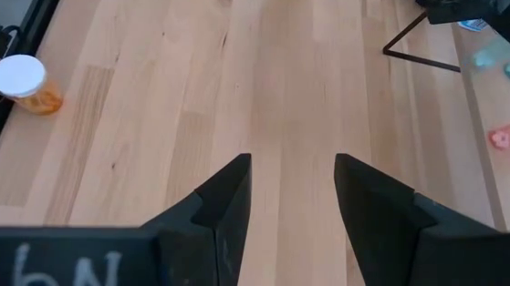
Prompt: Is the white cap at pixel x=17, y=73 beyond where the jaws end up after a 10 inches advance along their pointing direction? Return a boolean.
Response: False

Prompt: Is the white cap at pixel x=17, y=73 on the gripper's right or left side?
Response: Left.

